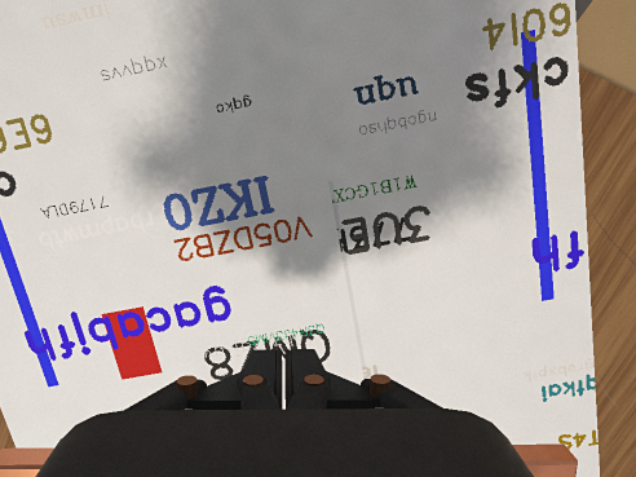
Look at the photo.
Input: What distance separates point (513, 44) from the camera? (in cm) A rough figure will do. Reply in plain English.
Output: About 16 centimeters from the camera.
Input: What distance separates point (278, 189) from the camera? (in cm) A rough figure will do. Reply in plain English.
Output: About 17 centimeters from the camera.
Input: What distance separates point (379, 84) from the camera? (in cm) A rough figure will do. Reply in plain English.
Output: About 16 centimeters from the camera.
